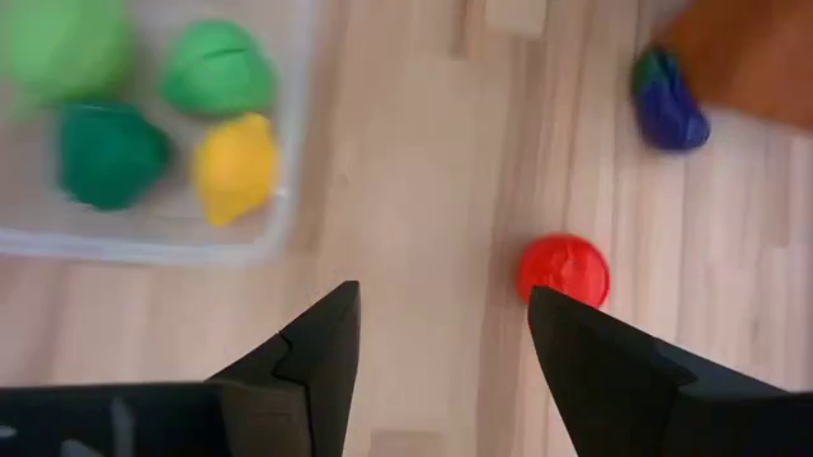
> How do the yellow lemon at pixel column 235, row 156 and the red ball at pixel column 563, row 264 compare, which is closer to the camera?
yellow lemon
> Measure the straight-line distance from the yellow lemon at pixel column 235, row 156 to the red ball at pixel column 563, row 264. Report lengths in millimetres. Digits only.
190
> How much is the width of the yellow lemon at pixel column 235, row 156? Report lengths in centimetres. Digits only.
4.4
